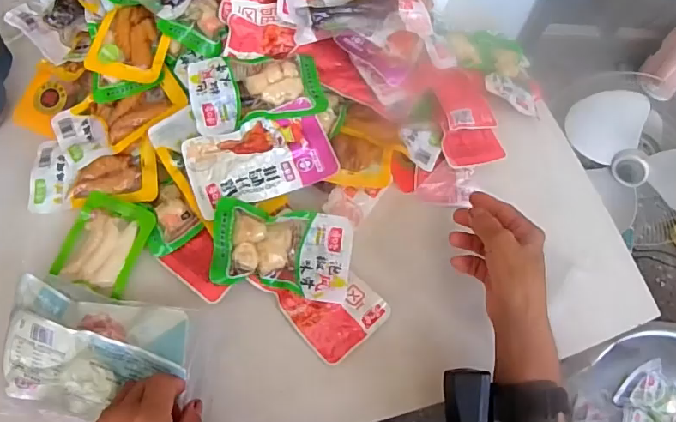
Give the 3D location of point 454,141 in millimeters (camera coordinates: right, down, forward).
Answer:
(125, -75, 554)

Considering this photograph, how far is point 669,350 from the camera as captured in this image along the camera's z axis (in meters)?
0.904

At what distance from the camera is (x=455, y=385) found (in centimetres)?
37.9

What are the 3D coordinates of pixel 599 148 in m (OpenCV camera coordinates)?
(0.522, -0.124, 0.957)

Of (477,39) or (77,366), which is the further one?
(477,39)

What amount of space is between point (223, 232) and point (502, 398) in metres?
0.271

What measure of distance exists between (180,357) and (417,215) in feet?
0.867

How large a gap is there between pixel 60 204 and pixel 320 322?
11.08 inches

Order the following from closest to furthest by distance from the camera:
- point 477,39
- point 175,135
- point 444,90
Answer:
point 175,135, point 444,90, point 477,39

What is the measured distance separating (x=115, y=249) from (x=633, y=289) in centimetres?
54.2

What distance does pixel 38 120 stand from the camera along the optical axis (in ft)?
1.613

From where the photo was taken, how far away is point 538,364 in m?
0.378

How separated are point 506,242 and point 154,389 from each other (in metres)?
0.299

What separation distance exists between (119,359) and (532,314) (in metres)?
0.335

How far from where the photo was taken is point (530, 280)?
0.398 meters

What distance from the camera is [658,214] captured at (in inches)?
47.00

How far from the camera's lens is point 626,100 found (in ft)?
2.888

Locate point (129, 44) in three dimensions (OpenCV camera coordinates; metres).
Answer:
(-0.217, -0.166, 0.489)

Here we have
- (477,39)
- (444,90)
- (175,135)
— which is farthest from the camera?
(477,39)

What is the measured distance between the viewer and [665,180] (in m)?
0.902

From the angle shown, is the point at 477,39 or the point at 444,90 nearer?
the point at 444,90

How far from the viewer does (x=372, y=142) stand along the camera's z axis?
0.537 metres
